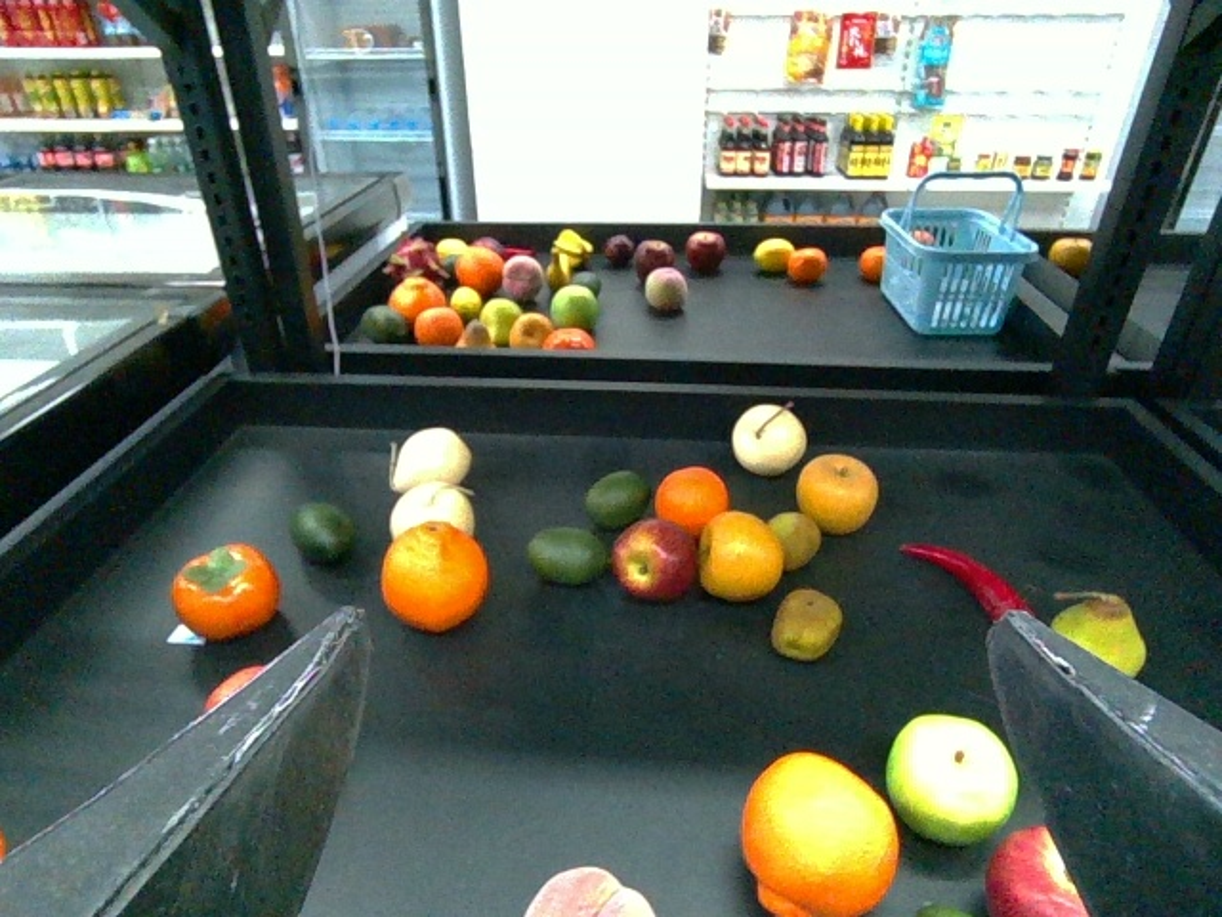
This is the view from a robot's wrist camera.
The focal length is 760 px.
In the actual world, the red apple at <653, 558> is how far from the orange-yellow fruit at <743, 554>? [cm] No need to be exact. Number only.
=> 8
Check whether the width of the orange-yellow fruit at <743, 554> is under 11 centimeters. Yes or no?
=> Yes
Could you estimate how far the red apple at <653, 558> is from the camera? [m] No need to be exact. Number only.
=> 0.71
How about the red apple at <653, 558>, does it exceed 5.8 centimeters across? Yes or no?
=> Yes
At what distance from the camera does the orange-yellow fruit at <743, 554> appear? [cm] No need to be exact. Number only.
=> 71
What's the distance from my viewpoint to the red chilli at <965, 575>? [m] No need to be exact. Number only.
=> 0.75
